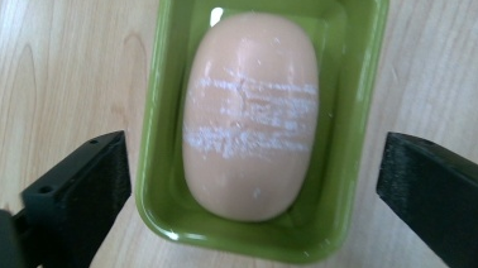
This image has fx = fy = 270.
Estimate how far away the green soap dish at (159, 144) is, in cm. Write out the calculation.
Actual size ≈ 8.9 cm
Edges: (147, 99), (364, 129)
Size in pixels = √((364 - 147)² + (129 - 99)²) = 219 px
Depth = focal length × actual size / size in pixels = 270 × 8.9 / 219 = 11.0 cm
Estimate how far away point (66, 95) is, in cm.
15.6
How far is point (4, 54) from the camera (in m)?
0.159
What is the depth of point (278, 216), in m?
0.131
